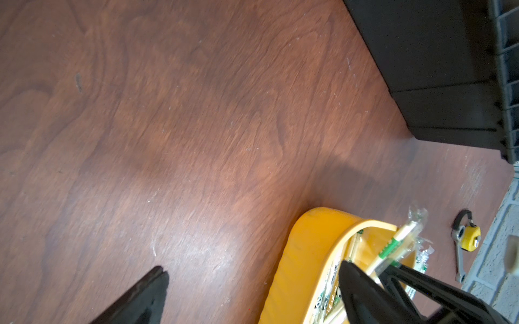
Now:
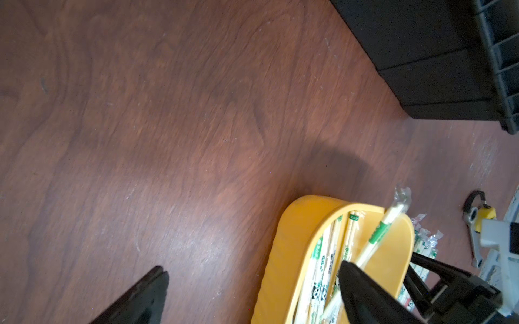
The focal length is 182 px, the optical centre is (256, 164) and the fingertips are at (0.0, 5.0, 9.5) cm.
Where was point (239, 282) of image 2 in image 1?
[247, 289]
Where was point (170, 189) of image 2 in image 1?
[191, 195]
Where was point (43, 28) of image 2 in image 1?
[84, 25]
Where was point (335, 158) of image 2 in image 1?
[346, 172]
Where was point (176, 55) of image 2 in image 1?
[210, 63]
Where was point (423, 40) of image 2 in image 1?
[439, 70]
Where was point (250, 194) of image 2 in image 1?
[266, 203]
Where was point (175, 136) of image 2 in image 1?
[201, 142]
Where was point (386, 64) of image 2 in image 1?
[399, 87]
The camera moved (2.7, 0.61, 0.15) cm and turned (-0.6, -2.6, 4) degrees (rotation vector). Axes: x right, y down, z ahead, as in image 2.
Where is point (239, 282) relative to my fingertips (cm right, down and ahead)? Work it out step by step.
Match in image 1: (247, 289)
Lens distortion: small
Corrected for the turn = (247, 289) rotated by (0.6, 2.6, -4) degrees = (264, 286)
Parallax in x = 264 - 239 = 25 px
Pixels from centre = 264 - 256 = 8 px
Depth = (focal length * move right - pixels from centre * move ahead) / parallax = (182 * 2.7 - 8 * 0.15) / 25 = (491.4 - 1.2) / 25 = 490.2 / 25 = 19.6 cm
Right of the camera ≈ -1.8 cm
Down from the camera ≈ 11.9 cm
From the fingertips = (right, down, depth) - fingertips = (-1.8, 11.9, 19.6) - (0.0, 5.0, 9.5) = (-1.8, 6.9, 10.1) cm
Would the fingertips close on that exact spot? no
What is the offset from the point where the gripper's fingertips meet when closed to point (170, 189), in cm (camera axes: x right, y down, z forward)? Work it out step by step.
Match in image 1: (191, 195)
Lens distortion: small
Corrected for the turn = (191, 195) rotated by (0.6, 2.6, -4) degrees = (202, 197)
Parallax in x = 202 - 170 = 32 px
Pixels from centre = 202 - 256 = -54 px
Depth = (focal length * move right - pixels from centre * move ahead) / parallax = (182 * 2.7 - (-54) * 0.15) / 32 = (491.4 - (-8.1)) / 32 = 499.5 / 32 = 15.6 cm
Right of the camera = (x - centre x) * depth / focal length = (170 - 256) * 15.6 / 182 = -7.4 cm
Down from the camera = (y - centre y) * depth / focal length = (189 - 164) * 15.6 / 182 = 2.1 cm
From the fingertips = (right, down, depth) - fingertips = (-7.4, 2.1, 15.6) - (0.0, 5.0, 9.5) = (-7.4, -2.9, 6.1) cm
Would the fingertips close on that exact spot? no
